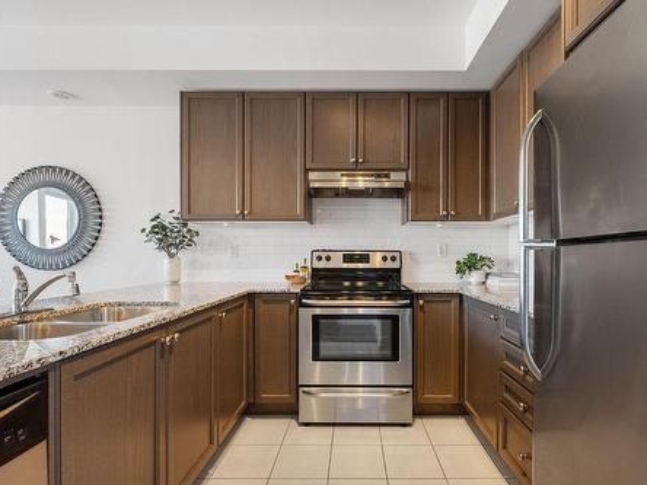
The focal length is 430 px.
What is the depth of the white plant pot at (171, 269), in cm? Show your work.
Edges: (173, 256), (173, 283)
Physical size ≈ 20.4 cm
Size in the image = 283 − 256 = 27 px
Depth = focal length × physical size ÷ size in the image = 430 × 20.4 ÷ 27 = 324.9 cm
